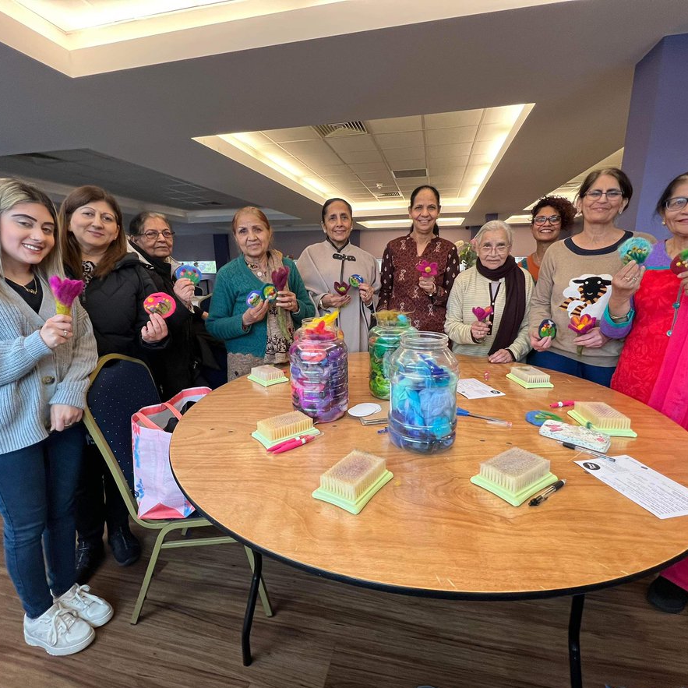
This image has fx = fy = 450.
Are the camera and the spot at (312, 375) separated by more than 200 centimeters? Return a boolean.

False

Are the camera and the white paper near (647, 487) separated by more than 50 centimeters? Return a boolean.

True

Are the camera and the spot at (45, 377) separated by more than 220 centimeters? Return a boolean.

False

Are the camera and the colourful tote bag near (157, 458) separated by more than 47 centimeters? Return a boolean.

True

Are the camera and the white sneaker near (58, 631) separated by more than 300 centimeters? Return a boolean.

False

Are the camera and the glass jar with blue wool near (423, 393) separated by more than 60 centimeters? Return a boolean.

True

